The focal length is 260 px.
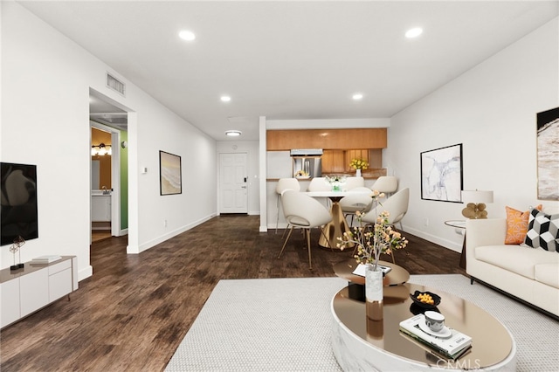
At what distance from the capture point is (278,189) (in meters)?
5.76

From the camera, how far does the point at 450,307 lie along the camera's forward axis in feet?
4.94

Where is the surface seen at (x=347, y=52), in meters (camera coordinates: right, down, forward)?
(0.82, -1.60, 3.11)

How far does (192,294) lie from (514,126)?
3.98 meters

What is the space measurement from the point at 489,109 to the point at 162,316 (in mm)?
4352

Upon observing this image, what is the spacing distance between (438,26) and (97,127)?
234 inches

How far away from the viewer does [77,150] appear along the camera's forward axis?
287cm

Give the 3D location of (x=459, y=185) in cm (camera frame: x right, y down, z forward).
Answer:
(270, -1, 386)

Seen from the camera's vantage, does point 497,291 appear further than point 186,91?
No

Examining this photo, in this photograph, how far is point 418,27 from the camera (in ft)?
8.57

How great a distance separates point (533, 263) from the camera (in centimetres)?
201

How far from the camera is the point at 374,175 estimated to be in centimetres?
623

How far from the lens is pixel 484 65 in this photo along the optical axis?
3.38 meters

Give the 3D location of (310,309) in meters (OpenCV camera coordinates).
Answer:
(0.26, 1.02, 2.13)

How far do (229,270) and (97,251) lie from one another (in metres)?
2.60

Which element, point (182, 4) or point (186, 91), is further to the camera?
point (186, 91)

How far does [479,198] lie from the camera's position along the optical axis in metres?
3.02

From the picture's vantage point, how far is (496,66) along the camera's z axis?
10.5 ft

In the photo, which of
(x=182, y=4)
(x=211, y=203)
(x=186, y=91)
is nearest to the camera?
(x=182, y=4)

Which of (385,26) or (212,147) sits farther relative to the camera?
(212,147)

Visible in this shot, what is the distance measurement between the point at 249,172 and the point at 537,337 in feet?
26.0

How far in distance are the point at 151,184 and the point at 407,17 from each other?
4327 mm

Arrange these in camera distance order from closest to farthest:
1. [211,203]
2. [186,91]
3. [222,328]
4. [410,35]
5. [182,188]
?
[222,328]
[410,35]
[186,91]
[182,188]
[211,203]
